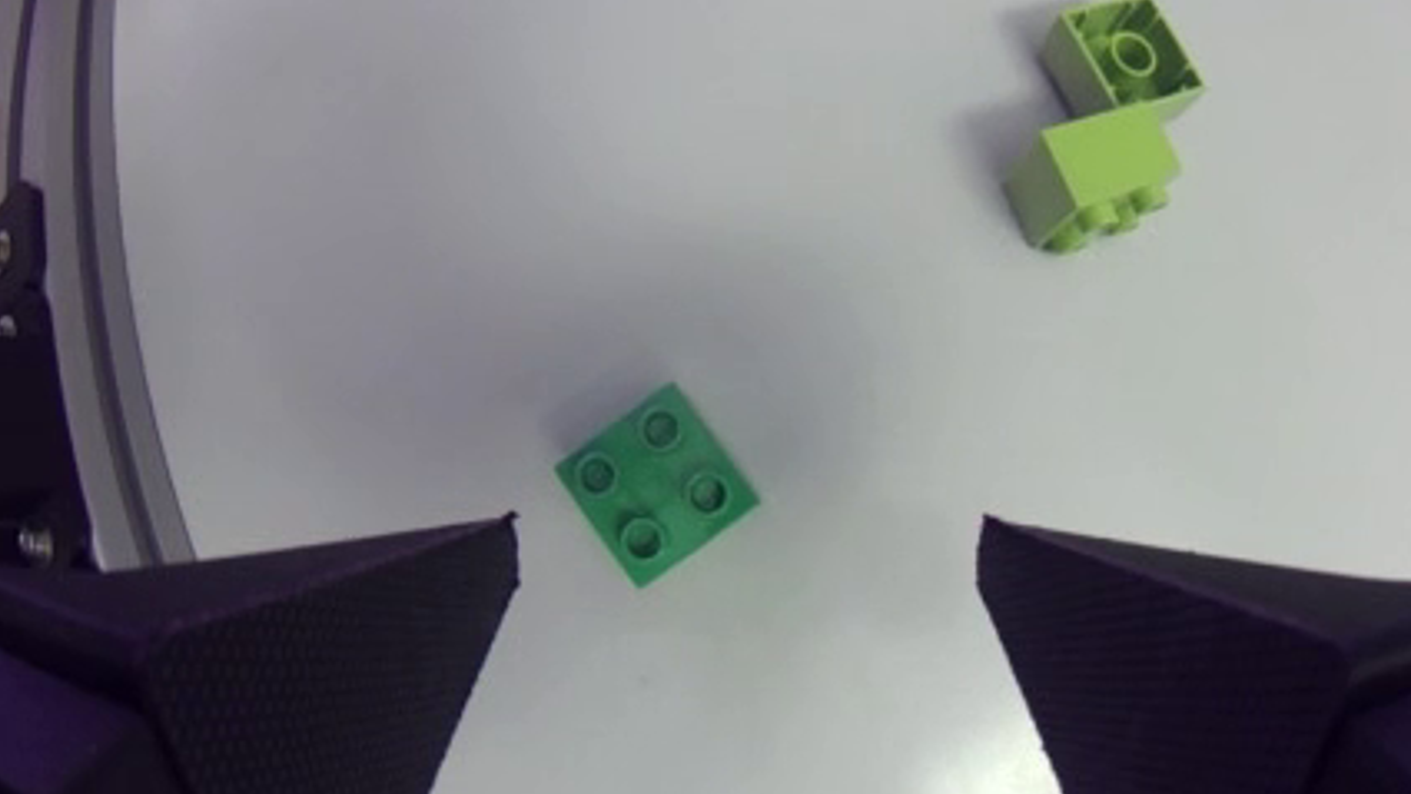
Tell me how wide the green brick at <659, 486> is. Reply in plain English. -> Maybe 3.2 centimetres.
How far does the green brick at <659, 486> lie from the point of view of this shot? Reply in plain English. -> The camera is 15.4 centimetres from the green brick at <659, 486>.
